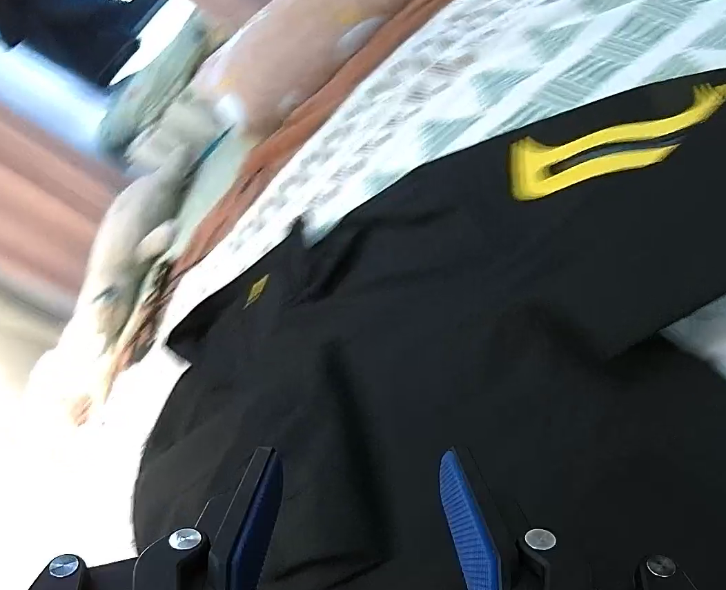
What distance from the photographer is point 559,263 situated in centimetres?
22.5

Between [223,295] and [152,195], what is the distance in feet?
2.668

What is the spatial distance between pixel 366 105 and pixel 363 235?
261 mm

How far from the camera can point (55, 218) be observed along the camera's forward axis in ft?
4.197

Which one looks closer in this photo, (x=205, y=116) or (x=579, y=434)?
(x=579, y=434)

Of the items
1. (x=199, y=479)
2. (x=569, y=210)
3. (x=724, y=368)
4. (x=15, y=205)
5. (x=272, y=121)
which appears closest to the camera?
(x=724, y=368)

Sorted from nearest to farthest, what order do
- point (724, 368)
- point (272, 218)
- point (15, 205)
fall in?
1. point (724, 368)
2. point (272, 218)
3. point (15, 205)

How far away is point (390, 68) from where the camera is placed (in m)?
0.547

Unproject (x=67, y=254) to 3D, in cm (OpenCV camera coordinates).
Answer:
(-116.1, -19.7, 138.8)

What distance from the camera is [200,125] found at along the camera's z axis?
1.330 meters

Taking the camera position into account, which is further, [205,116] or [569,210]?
[205,116]

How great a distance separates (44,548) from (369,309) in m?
0.916

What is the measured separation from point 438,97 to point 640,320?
0.376 meters

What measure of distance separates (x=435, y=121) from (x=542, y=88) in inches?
4.92

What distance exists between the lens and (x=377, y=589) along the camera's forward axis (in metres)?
0.194

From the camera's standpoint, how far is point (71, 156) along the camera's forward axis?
118.4 centimetres

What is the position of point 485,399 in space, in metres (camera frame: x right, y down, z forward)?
(0.066, 0.056, 0.218)

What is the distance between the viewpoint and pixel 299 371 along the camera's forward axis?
0.346m

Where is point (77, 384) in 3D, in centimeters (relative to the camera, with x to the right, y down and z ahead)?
(-86.0, 24.0, 105.0)

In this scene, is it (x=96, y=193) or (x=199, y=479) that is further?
(x=96, y=193)

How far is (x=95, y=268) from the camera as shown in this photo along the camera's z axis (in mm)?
1051

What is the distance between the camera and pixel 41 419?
1.010m

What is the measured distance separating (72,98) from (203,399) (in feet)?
6.644
